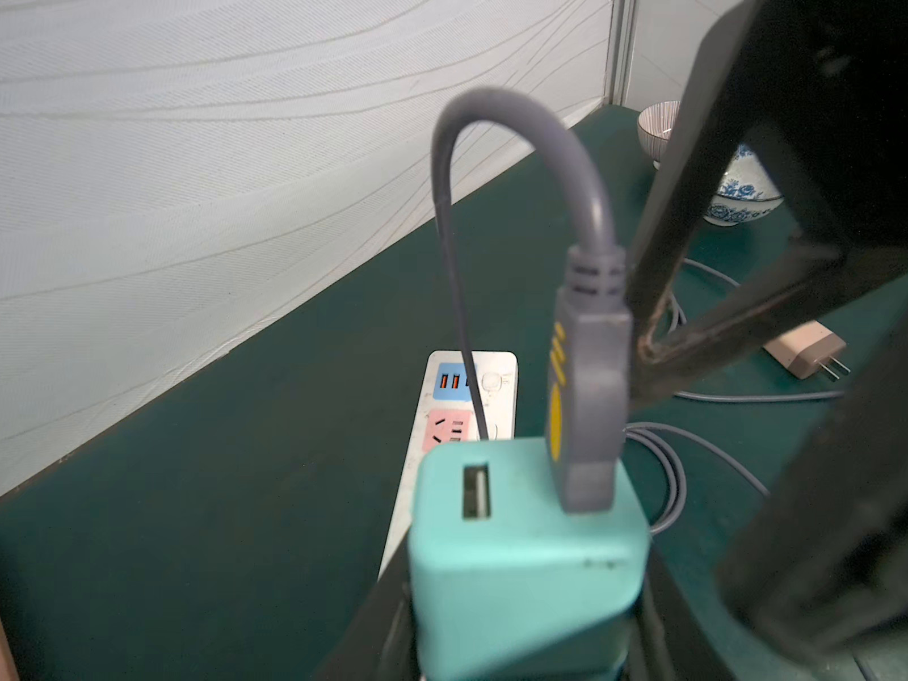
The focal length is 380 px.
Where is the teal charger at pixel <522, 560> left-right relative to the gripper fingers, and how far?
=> right by 3 millimeters
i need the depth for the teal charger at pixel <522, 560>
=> 57 millimeters
